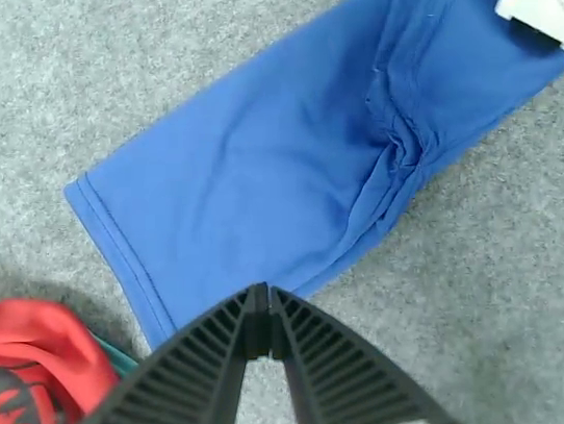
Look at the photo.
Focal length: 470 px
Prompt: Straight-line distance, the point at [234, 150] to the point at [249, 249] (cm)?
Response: Roughly 6.4 centimetres in a straight line.

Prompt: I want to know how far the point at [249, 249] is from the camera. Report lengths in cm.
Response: Depth: 29.6 centimetres.

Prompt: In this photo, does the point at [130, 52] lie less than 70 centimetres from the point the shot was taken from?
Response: Yes

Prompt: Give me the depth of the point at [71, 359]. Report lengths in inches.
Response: Depth: 10.9 inches.

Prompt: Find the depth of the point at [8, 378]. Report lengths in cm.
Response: The depth is 26.7 centimetres.

